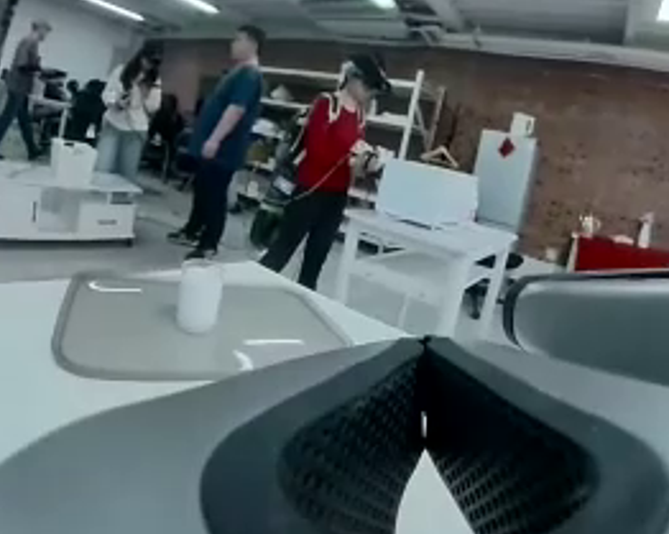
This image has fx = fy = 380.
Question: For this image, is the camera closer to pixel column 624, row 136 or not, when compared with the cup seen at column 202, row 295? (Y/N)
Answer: N

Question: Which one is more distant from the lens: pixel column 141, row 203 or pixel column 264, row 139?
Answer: Pixel column 264, row 139 sits farther back.

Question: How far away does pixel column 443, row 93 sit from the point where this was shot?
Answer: About 399 centimeters from the camera.

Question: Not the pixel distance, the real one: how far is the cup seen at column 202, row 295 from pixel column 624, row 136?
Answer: ~409 centimeters

